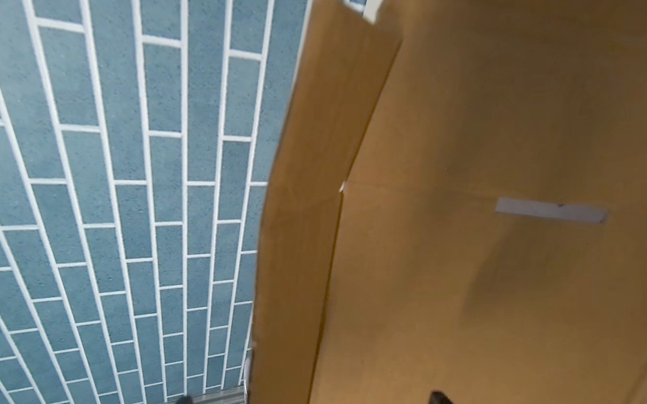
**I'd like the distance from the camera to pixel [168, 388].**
66.7cm

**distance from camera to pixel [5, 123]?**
31.2cm

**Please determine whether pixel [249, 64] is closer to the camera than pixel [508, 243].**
no

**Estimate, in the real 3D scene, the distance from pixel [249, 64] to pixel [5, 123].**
25.0cm

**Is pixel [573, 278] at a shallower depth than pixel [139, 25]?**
yes

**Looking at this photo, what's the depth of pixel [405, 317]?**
12.4cm

